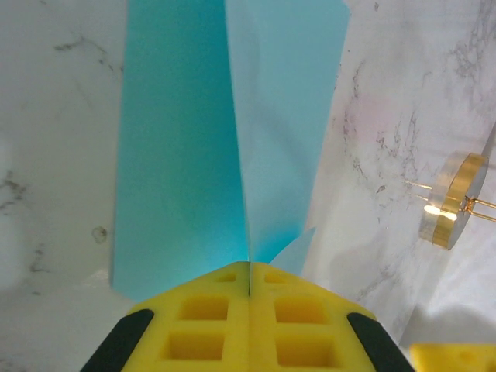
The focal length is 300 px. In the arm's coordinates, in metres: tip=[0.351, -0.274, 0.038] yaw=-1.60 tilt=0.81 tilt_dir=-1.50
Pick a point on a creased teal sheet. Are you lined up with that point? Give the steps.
Creased teal sheet: at (188, 218)
Where the gripper would land, going straight down: (198, 243)
Offset right in the image ≈ -0.002 m
Offset up in the image ≈ 0.012 m
Image right, in the arm's axes = (cos(yaw), sin(yaw)) = (cos(-1.60), sin(-1.60)) = (-0.029, -1.000)
Image up, in the arm's axes = (-sin(yaw), cos(yaw)) = (1.000, -0.029)
Move = offset right * image right + offset up * image up = -0.002 * (-0.029, -1.000) + 0.012 * (1.000, -0.029) = (0.012, 0.002) m
Target = tip + move = (0.351, -0.274) + (0.012, 0.002) = (0.363, -0.272) m
Distance to move = sqrt(0.012^2 + 0.002^2) = 0.012 m
Lined up (within 0.02 m)? 0.012 < 0.02, so yes
